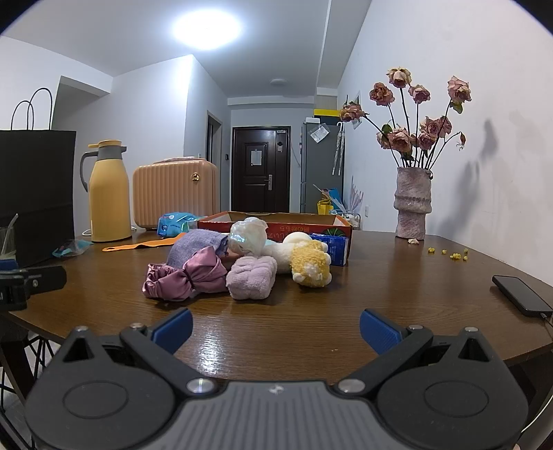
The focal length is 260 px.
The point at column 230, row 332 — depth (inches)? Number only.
9.9
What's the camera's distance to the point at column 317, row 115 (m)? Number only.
3.185
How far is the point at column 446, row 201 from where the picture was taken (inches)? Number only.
34.0
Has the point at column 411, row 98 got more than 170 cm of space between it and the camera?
No.
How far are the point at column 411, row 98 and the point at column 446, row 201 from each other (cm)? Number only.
64.1
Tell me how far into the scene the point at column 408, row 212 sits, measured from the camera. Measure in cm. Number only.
77.0
